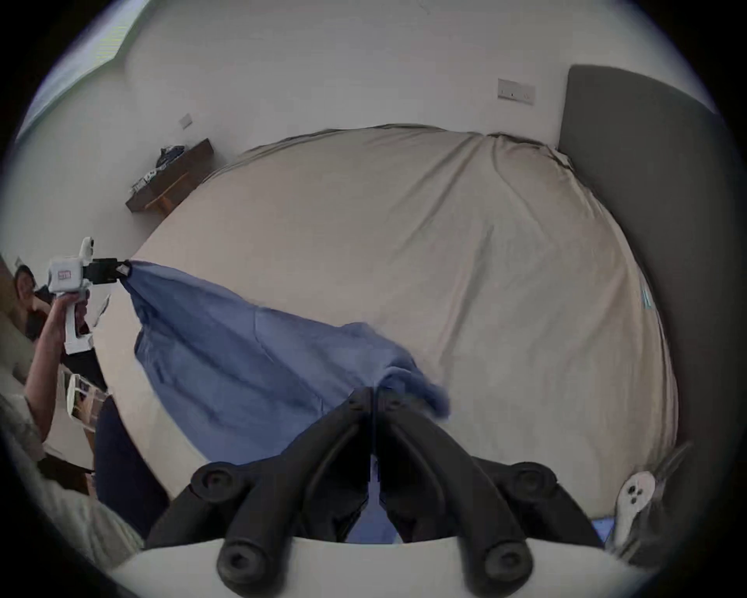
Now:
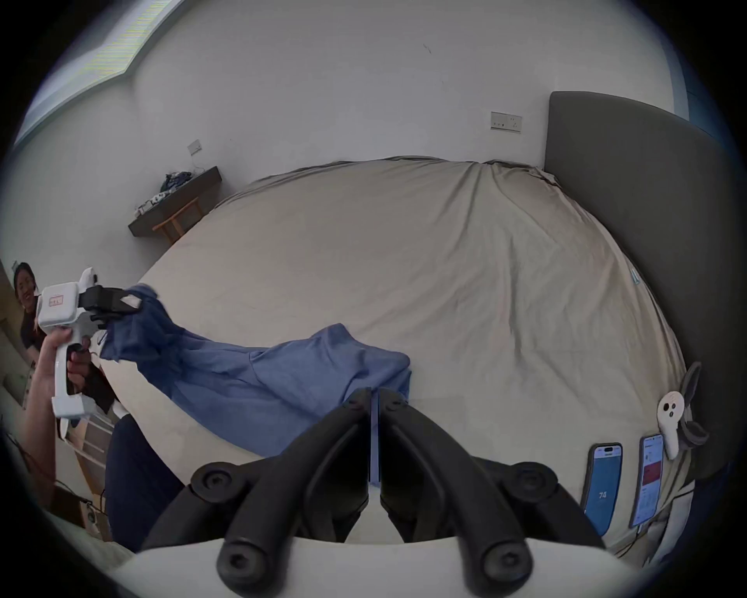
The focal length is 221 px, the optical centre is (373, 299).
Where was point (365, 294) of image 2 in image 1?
[295, 296]
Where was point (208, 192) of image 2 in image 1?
[200, 166]
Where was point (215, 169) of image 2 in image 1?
[207, 142]
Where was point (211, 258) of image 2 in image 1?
[185, 241]
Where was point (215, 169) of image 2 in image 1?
[206, 142]
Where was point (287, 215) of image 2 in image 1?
[258, 193]
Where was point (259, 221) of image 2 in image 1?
[233, 200]
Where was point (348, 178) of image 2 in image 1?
[330, 149]
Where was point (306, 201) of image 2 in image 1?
[280, 177]
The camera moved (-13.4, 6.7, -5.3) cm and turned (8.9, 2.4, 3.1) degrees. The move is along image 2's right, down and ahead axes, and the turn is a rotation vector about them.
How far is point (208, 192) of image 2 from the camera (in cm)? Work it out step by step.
In image 1: (200, 166)
Lens distortion: too large to triangulate
Estimated depth ~ 132.0 cm
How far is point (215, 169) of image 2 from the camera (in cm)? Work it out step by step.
In image 1: (206, 142)
Lens distortion: too large to triangulate
Estimated depth ~ 127.3 cm
